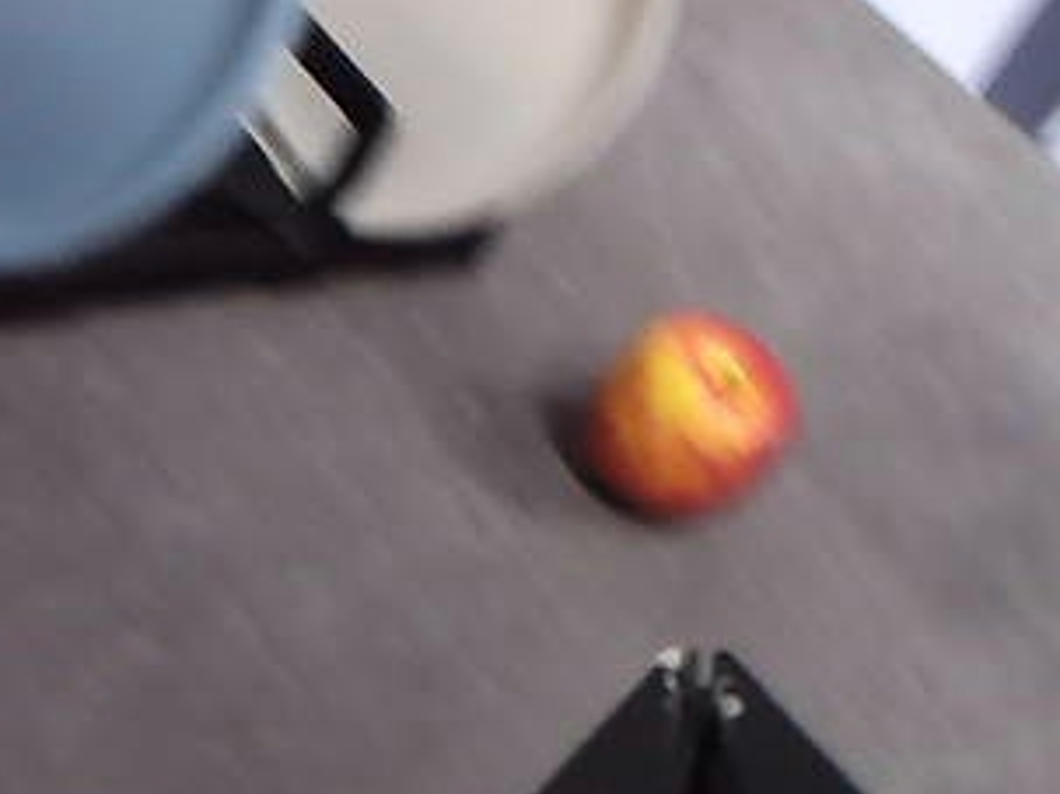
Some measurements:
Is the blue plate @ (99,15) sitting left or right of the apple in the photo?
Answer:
left
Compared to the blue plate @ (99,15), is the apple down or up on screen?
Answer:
down
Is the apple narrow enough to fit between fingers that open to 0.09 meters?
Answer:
yes
